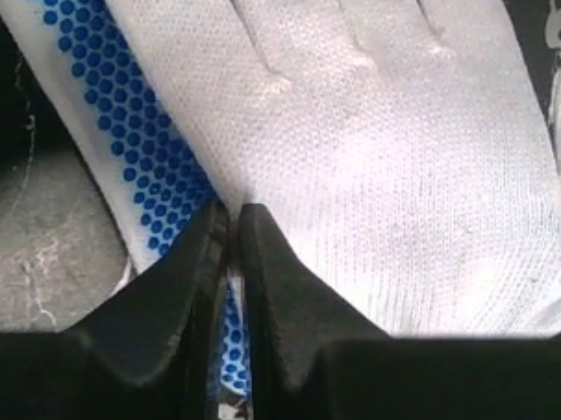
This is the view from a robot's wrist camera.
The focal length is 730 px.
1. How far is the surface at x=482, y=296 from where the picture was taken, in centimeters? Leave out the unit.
19.2
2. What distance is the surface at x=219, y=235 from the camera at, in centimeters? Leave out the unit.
13.0
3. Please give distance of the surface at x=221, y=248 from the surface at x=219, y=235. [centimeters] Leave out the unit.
0.4
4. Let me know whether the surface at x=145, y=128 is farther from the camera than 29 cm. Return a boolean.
False
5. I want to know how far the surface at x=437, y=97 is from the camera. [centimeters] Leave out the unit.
18.0
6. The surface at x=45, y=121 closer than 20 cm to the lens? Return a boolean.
True
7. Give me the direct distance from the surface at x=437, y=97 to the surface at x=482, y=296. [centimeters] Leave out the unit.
5.3
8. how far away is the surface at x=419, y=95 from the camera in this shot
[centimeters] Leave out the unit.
17.6
